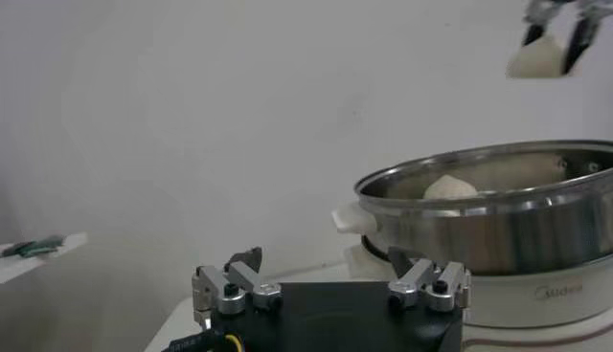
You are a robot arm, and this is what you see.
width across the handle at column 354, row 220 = 1.7 inches
